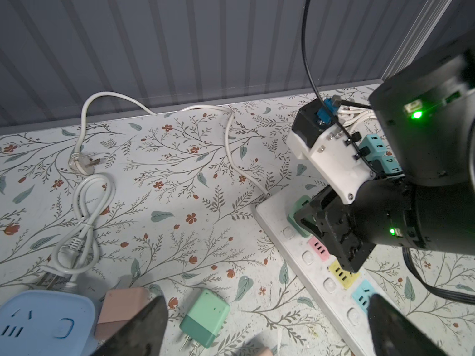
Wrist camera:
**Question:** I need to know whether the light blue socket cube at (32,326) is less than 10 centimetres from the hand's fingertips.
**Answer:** No

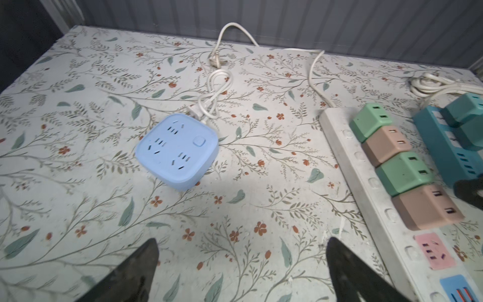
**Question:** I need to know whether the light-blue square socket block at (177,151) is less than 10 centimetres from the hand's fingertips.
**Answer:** No

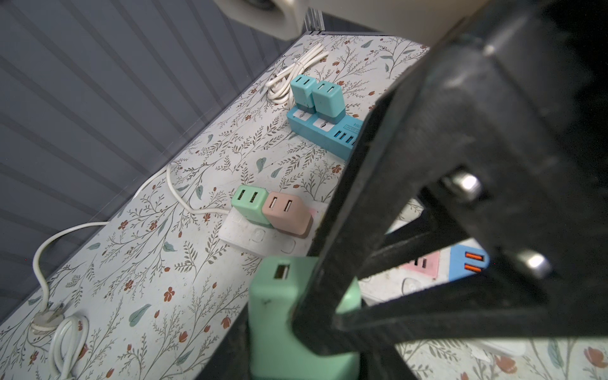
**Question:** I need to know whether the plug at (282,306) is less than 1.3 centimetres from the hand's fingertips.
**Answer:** No

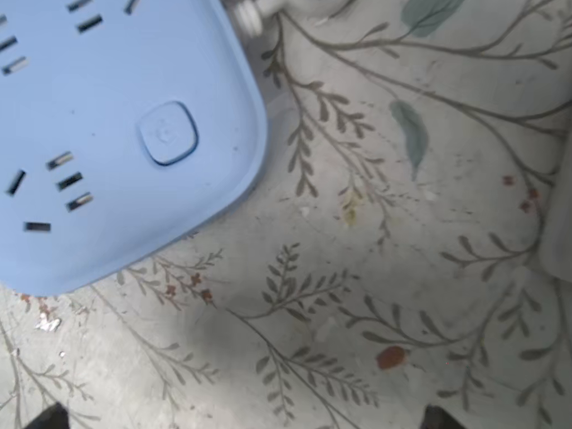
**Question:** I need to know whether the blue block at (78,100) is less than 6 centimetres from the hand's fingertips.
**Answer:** No

